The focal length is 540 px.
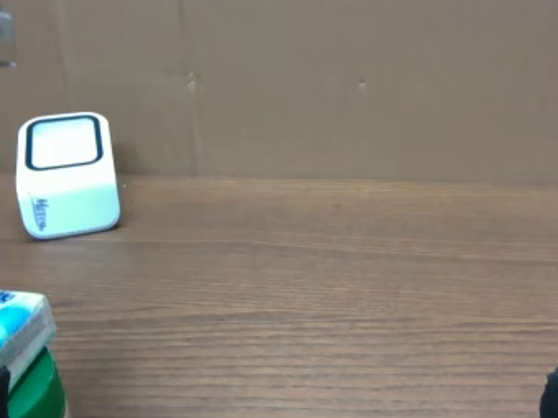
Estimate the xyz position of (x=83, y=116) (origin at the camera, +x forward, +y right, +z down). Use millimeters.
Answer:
(569, -208, -99)

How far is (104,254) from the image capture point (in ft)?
1.626

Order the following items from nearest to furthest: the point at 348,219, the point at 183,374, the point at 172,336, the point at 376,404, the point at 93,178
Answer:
the point at 376,404 → the point at 183,374 → the point at 172,336 → the point at 93,178 → the point at 348,219

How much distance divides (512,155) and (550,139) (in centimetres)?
4.3

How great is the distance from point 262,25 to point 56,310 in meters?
0.349

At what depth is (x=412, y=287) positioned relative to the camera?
0.438 meters

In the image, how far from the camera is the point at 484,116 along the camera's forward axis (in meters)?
0.585

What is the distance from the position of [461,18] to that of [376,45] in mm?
90

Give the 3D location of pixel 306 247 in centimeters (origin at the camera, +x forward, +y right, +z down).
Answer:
(49.6, 2.6, 3.6)

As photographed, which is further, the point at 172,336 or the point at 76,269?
the point at 76,269

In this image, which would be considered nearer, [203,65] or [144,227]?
[144,227]

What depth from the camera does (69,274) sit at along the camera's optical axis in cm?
46.6

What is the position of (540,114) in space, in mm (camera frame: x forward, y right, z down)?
(577, 288, -104)

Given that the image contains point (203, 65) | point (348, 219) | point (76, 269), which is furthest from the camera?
point (203, 65)

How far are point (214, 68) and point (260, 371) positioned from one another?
0.361 meters

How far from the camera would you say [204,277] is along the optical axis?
0.458m

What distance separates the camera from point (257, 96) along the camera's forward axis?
1.985 ft

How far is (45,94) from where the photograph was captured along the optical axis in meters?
0.633

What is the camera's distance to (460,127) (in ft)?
1.951

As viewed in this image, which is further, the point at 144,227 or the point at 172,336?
the point at 144,227

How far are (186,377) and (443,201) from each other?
346mm

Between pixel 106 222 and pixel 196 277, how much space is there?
129 mm

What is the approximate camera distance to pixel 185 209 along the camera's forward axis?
1.877 ft
